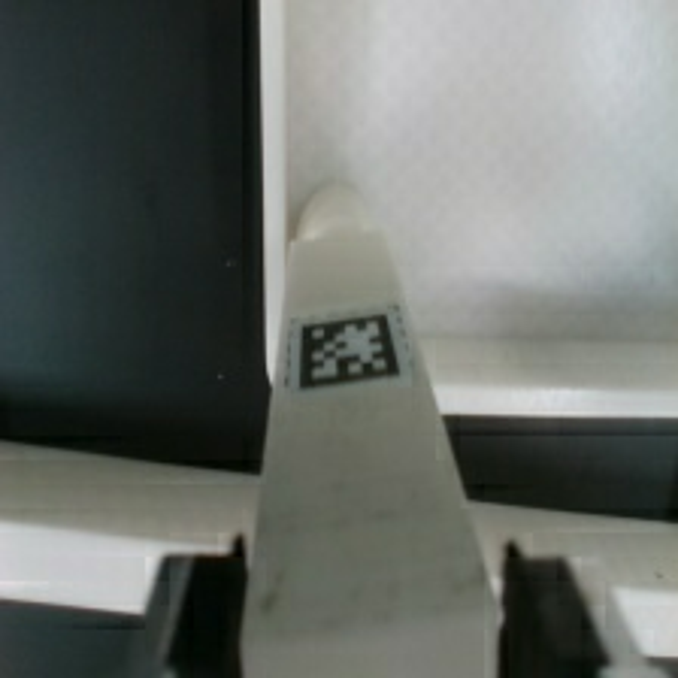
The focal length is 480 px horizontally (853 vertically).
Q1. Compared with point (307, 391), is point (92, 68) closer to the camera? (Y/N)
A1. N

Q2. Would you say point (234, 113) sits under 10 centimetres away from the camera? (Y/N)
A2. N

Q3. Which one is closer up, point (319, 295) or point (652, 68)?
A3. point (319, 295)

